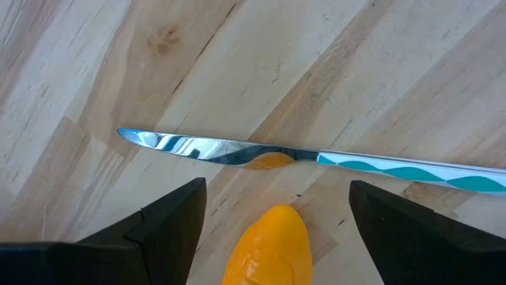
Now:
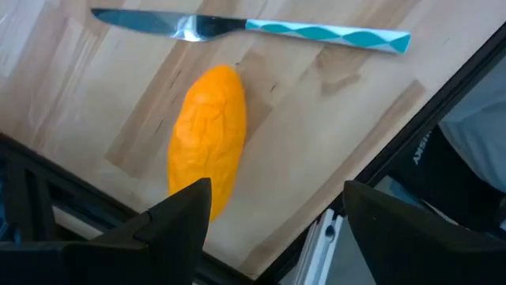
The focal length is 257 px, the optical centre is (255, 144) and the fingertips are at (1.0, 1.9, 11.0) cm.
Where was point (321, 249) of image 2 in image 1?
out of view
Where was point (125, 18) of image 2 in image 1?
[159, 140]
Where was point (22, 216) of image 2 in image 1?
out of view
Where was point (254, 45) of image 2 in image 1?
[322, 176]
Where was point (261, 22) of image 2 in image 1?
[338, 157]
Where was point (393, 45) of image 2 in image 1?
out of view
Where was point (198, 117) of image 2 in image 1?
out of view
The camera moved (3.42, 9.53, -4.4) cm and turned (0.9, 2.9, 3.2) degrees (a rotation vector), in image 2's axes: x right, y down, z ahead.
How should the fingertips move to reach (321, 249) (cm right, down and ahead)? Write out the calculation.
Same point in image 1: out of view, so can't triangulate
Depth ≈ 22.1 cm
Right of the camera = (x - centre x) * depth / focal length = (321 - 255) * 22.1 / 257 = 5.7 cm
Down from the camera = (y - centre y) * depth / focal length = (249 - 144) * 22.1 / 257 = 9.0 cm
From the fingertips = (right, down, depth) - fingertips = (5.7, 9.0, 22.1) - (1.0, 1.9, 11.0) = (4.7, 7.1, 11.1) cm
If I closed now, would that point be between the fingertips? no
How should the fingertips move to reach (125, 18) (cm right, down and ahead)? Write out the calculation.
Same point in image 1: (159, 140)
Lens distortion: small
Without the rotation = (159, 140) rotated by (-0.9, -2.9, -3.2) degrees = (144, 150)
Disparity in y = 150 - 18 = 132 px
Pixels from centre = 150 - 144 = 6 px
Depth = (focal length * move down - pixels from centre * move ahead) / disparity = (257 * 9.53 - 6 * (-4.4)) / 132 = (2449.21 - (-26.4)) / 132 = 2475.61 / 132 = 18.8 cm
Right of the camera ≈ -9.6 cm
Down from the camera ≈ -9.4 cm
From the fingertips = (right, down, depth) - fingertips = (-9.6, -9.4, 18.8) - (1.0, 1.9, 11.0) = (-10.6, -11.3, 7.8) cm
If I closed now, would that point be between the fingertips? no
